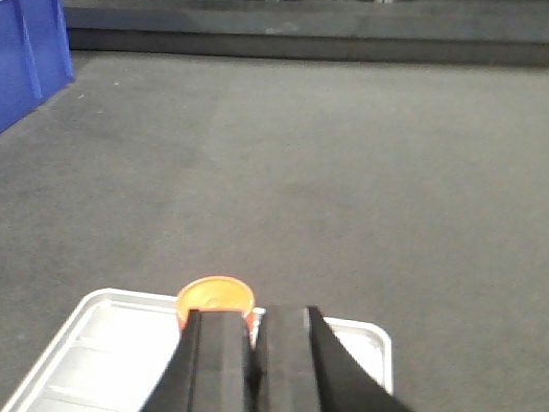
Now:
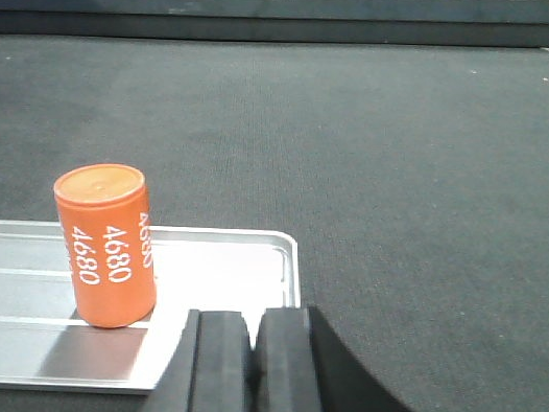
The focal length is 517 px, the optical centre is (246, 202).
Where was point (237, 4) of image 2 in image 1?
[335, 24]
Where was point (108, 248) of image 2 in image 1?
hidden
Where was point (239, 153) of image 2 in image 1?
[333, 212]
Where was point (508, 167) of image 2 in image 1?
out of view
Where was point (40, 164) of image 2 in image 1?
[148, 219]
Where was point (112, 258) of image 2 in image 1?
hidden
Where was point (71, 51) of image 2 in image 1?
[172, 75]
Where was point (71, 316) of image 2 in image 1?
hidden
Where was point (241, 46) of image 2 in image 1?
[337, 68]
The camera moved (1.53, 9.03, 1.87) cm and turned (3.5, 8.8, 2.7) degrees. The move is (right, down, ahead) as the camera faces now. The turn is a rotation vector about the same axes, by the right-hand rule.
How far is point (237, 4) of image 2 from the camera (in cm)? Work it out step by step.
Match in image 1: (335, 24)
Lens distortion: small
Without the rotation = (335, 24) rotated by (-3.5, -8.8, -2.7) degrees = (246, 59)
Disparity in y = 59 − 4 = 55 px
Pixels from centre = 59 − 202 = -143 px
Depth = (focal length × move down − pixels from centre × move ahead) / disparity = (517 × 9.03 − (-143) × 1.87) / 55 = (4668.51 − (-267.41)) / 55 = 4935.92 / 55 = 89.7 cm
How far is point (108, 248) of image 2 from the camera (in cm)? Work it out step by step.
Match in image 1: hidden, so can't triangulate
Depth ≈ 27.4 cm
